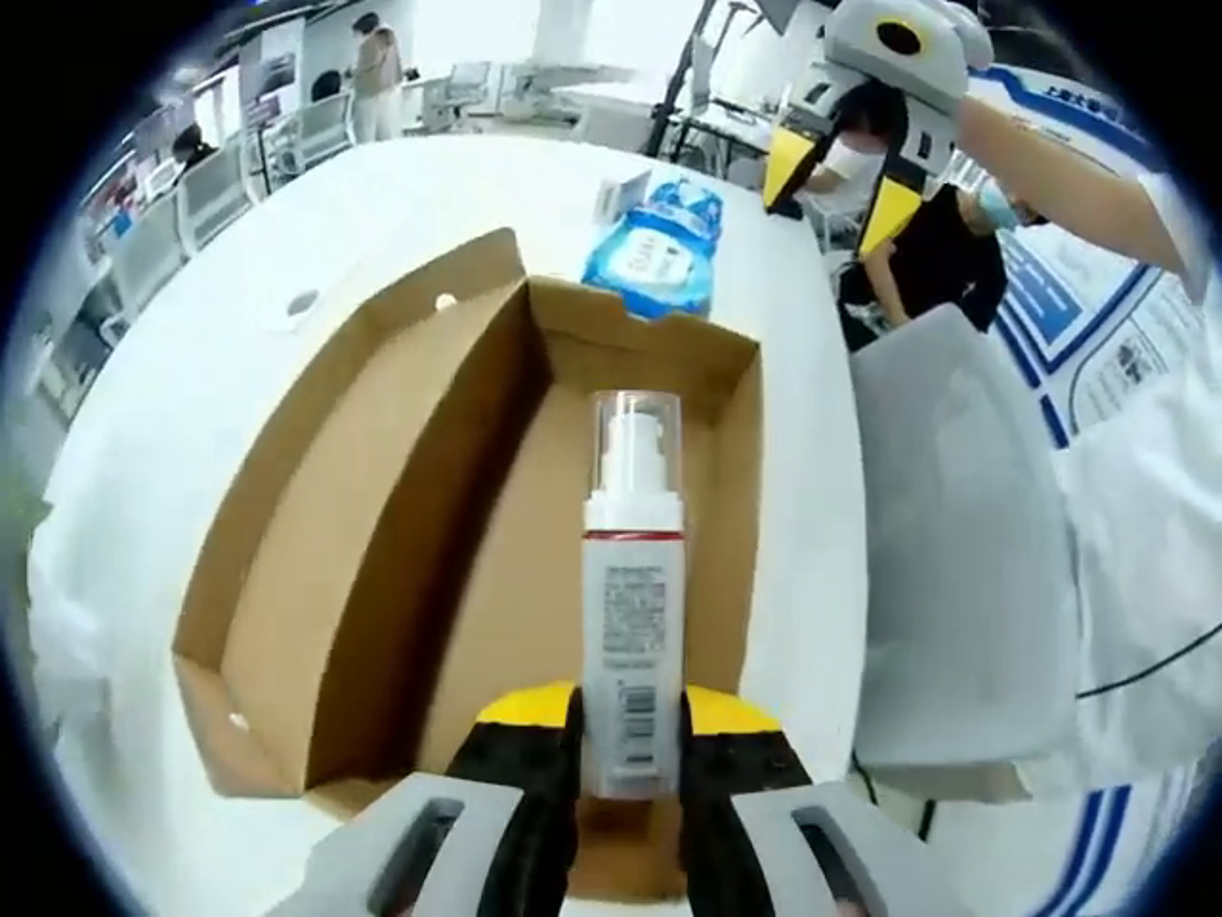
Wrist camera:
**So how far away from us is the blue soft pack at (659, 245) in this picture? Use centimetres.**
36 centimetres

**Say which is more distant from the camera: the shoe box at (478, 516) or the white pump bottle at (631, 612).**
The shoe box

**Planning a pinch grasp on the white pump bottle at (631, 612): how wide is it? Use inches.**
1 inch

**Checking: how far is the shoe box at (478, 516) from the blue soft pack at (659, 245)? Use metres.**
0.32 metres

